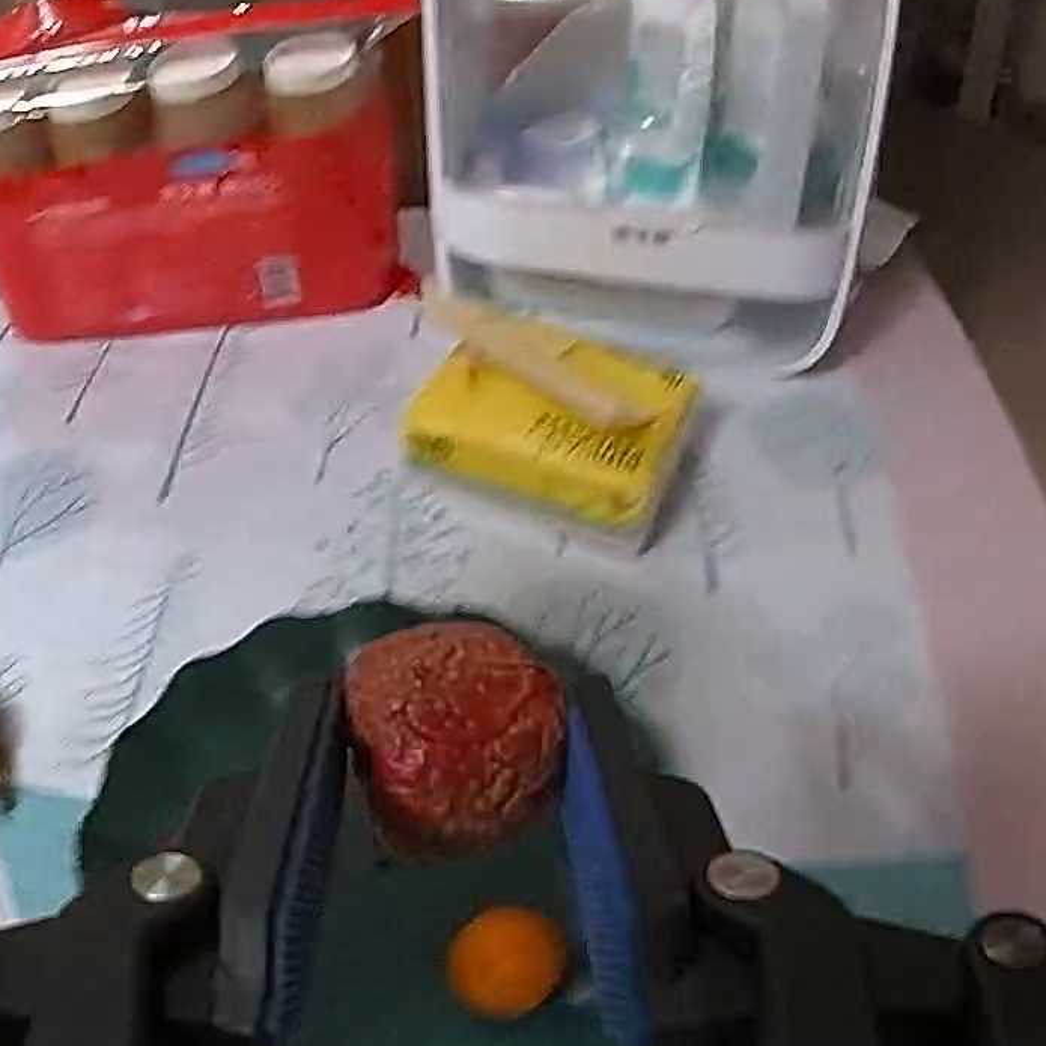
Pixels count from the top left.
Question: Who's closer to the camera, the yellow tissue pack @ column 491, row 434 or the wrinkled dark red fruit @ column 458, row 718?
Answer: the wrinkled dark red fruit

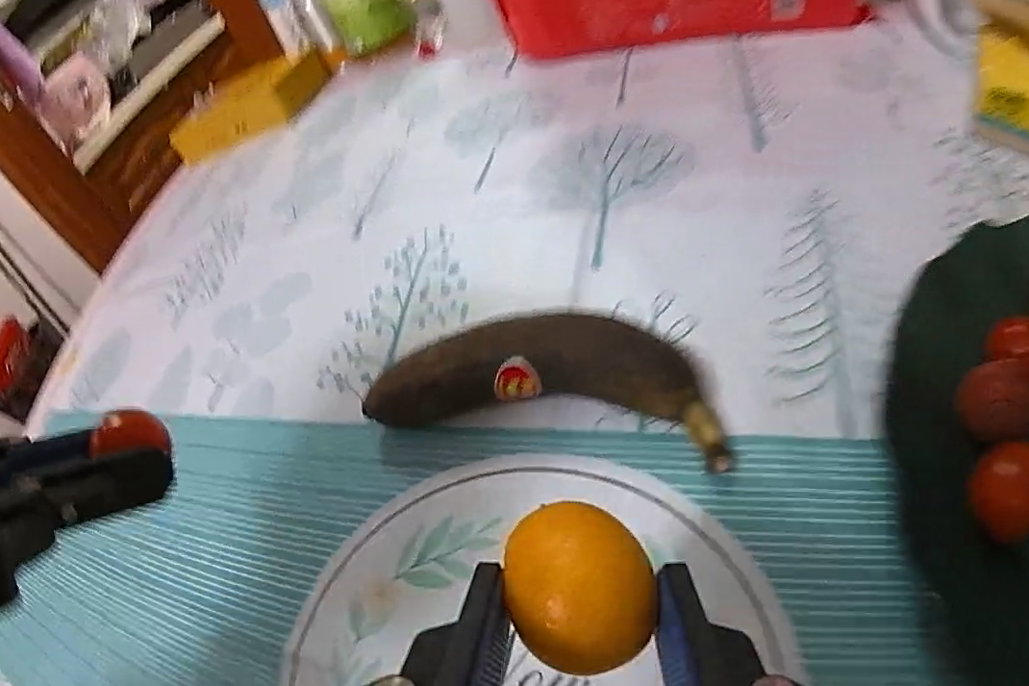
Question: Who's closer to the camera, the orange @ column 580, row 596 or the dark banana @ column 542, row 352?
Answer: the orange

